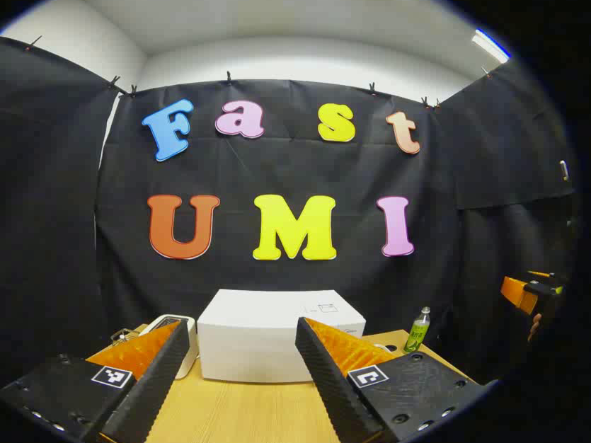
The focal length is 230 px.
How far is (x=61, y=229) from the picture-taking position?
51.2 cm

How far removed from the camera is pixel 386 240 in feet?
3.075

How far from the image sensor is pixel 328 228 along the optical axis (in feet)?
3.061

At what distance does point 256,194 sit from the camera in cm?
90.4

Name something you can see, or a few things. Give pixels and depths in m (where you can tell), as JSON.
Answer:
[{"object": "small white appliance", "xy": [190, 356]}, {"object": "wooden table", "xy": [235, 420]}, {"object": "closed microwave", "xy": [263, 335], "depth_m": 0.439}, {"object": "green bottle", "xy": [418, 330], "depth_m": 0.583}]

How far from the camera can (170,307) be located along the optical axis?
2.514ft

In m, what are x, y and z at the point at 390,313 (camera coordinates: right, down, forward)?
(0.476, 0.483, 0.934)

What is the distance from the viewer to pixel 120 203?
754 millimetres

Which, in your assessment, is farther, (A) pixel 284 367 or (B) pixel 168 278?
(B) pixel 168 278

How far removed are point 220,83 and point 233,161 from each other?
0.526 metres

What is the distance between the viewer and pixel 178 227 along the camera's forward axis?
2.677ft

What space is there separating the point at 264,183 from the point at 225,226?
0.258m

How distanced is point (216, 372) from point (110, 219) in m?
0.817

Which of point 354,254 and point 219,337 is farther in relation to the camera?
point 354,254

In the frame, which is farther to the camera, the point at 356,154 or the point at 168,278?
the point at 356,154

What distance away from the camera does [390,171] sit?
989 millimetres

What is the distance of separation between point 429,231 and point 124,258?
1.402 metres

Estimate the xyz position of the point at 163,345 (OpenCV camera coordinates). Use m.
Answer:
(-0.061, 0.071, 0.081)
